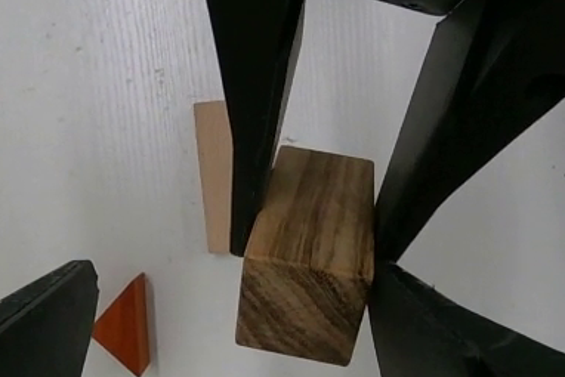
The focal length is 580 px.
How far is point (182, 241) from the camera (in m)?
0.358
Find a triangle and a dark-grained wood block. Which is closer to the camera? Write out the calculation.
Triangle: at (119, 328), depth: about 33.3 cm
Dark-grained wood block: at (309, 252), depth: about 13.4 cm
Depths: 13.4 < 33.3
Closer to the camera: dark-grained wood block
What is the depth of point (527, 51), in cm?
9.6
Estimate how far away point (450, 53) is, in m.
0.122
